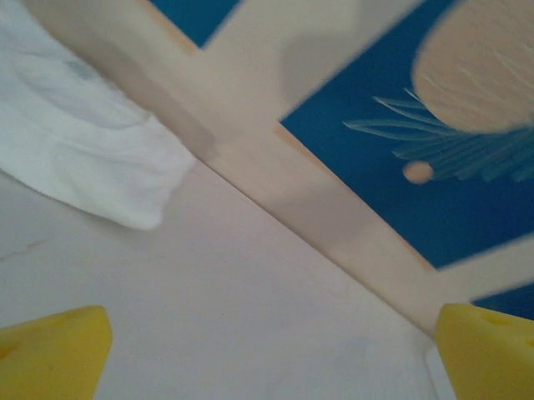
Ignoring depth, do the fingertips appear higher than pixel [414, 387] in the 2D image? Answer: Yep.
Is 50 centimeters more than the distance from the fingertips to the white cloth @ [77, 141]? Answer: Yep.
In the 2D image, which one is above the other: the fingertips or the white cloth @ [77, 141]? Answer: The white cloth @ [77, 141].
